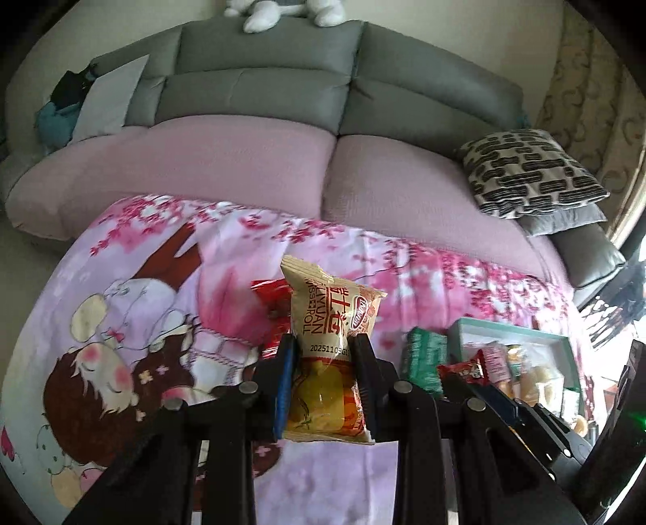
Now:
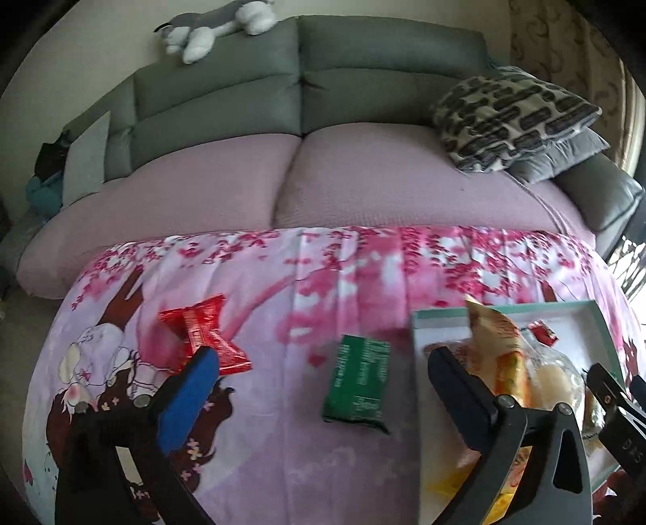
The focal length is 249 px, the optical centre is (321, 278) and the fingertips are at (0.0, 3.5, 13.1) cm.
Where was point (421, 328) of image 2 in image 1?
[463, 331]
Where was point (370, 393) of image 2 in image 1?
[435, 371]
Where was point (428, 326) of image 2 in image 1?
[467, 331]
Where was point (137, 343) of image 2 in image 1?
[197, 308]
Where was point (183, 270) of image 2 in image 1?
[247, 240]
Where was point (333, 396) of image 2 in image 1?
[411, 372]
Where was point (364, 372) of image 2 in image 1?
[430, 356]
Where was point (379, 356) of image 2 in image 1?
[439, 345]
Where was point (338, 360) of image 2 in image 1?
[413, 345]
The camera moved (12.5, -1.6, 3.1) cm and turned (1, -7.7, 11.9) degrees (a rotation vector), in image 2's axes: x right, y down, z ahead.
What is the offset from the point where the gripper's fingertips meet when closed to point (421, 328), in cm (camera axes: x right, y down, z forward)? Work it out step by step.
In image 1: (463, 331)
Lens distortion: too large to triangulate
Estimated depth ≈ 19.5 cm
Right of the camera ≈ 8.4 cm
Down from the camera ≈ 4.3 cm
Offset = (right, down, depth) - fingertips = (8.4, 4.3, 19.5) - (0.0, 3.5, 13.1) = (8.4, 0.8, 6.4) cm
Between the fingers? no
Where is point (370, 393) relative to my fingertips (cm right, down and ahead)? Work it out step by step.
In image 1: (435, 371)
Lens distortion: too large to triangulate
Estimated depth ≈ 16.8 cm
Right of the camera ≈ 3.6 cm
Down from the camera ≈ 8.6 cm
Offset = (right, down, depth) - fingertips = (3.6, 8.6, 16.8) - (0.0, 3.5, 13.1) = (3.6, 5.1, 3.7) cm
Between the fingers? no
